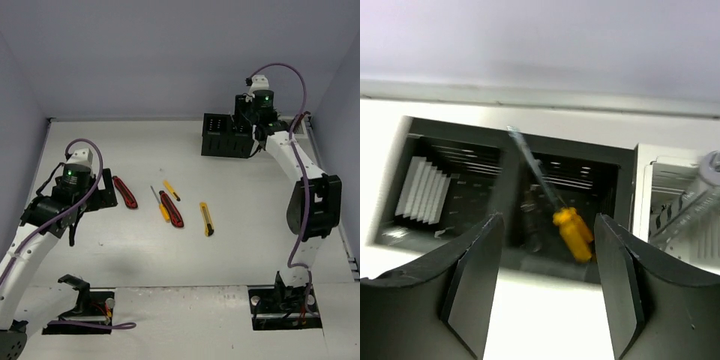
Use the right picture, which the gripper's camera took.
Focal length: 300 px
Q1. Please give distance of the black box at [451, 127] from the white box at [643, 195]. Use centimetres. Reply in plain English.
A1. Taking depth into account, the black box at [451, 127] and the white box at [643, 195] are 16.7 centimeters apart.

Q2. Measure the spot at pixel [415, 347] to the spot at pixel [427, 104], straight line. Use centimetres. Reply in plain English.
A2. The spot at pixel [415, 347] and the spot at pixel [427, 104] are 39.6 centimeters apart.

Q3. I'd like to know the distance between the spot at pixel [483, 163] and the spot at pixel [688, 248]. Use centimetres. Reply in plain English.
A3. The straight-line distance between the spot at pixel [483, 163] and the spot at pixel [688, 248] is 23.6 centimeters.

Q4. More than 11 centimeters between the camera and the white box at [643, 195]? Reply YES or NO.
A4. YES

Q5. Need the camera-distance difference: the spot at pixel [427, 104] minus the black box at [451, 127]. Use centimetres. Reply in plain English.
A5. Relative to the camera, the spot at pixel [427, 104] is deeper than the black box at [451, 127] by 15.8 centimeters.

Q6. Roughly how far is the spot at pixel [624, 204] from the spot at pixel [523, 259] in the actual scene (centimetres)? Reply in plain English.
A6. The 3D distance between the spot at pixel [624, 204] and the spot at pixel [523, 259] comes to 8.9 centimeters.

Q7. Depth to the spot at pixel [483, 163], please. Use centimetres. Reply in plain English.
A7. The spot at pixel [483, 163] appears at a camera distance of 29.7 centimeters.

